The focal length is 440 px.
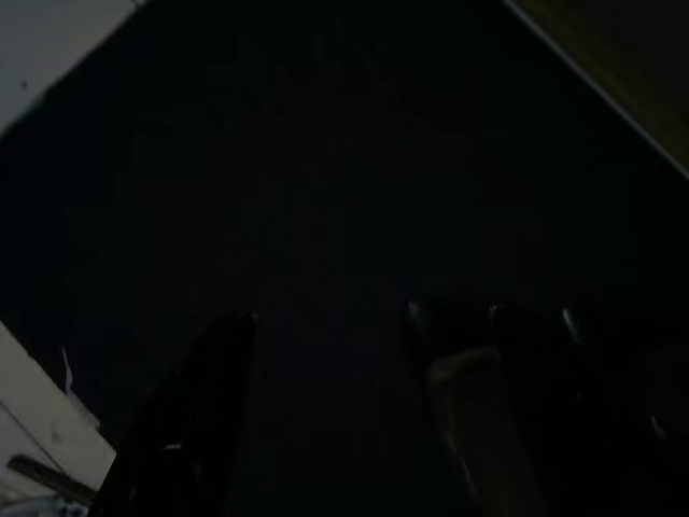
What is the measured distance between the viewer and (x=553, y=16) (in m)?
0.61

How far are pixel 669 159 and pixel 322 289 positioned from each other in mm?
538

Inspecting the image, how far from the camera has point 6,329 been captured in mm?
638

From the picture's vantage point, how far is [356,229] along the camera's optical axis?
2.061ft

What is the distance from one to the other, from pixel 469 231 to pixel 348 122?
0.24 m

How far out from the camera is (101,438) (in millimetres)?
622

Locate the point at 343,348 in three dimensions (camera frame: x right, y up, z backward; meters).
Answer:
(-0.005, -0.130, -0.623)

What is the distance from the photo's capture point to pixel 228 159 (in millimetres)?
642

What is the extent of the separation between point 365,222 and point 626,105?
1.356 ft

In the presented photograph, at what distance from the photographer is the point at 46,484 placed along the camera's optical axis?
2.011ft

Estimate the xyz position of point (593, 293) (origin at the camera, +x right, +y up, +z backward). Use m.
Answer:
(0.350, -0.052, -0.620)

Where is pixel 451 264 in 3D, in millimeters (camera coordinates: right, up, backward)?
(148, -11, -625)

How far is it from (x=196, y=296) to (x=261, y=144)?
0.24 m

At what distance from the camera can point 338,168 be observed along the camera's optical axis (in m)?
0.64

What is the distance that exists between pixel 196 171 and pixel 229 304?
20.1 cm

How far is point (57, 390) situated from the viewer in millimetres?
629

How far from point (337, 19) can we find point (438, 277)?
40.8cm

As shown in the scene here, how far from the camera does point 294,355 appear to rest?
2.048 ft
